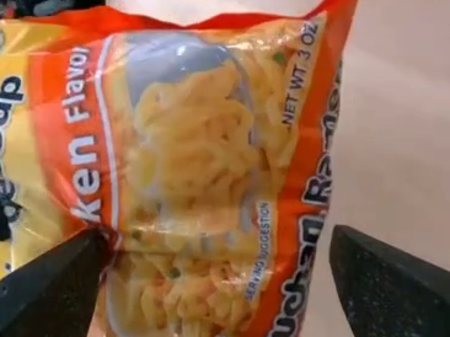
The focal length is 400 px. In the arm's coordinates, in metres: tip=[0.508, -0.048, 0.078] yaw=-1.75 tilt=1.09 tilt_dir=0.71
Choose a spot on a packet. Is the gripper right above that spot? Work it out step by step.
Packet: at (203, 191)
Going straight down, the gripper lands at: (216, 247)
Offset right in the image ≈ 0.011 m, after correcting for the viewing angle (in raw pixels, the point is left of the landing spot)
Offset up in the image ≈ 0.012 m
Image right, in the arm's axes = (cos(yaw), sin(yaw)) = (cos(-1.75), sin(-1.75)) = (-0.178, -0.984)
Image up, in the arm's axes = (-sin(yaw), cos(yaw)) = (0.984, -0.178)
Move = offset right · image right + offset up · image up = 0.011 · (-0.178, -0.984) + 0.012 · (0.984, -0.178) = (0.010, -0.013) m
Target = tip + move = (0.508, -0.048) + (0.010, -0.013) = (0.518, -0.061) m
Distance to move = √(0.010² + (-0.013)²) = 0.016 m
Lined up (within 0.02 m)? 0.016 < 0.02, so yes
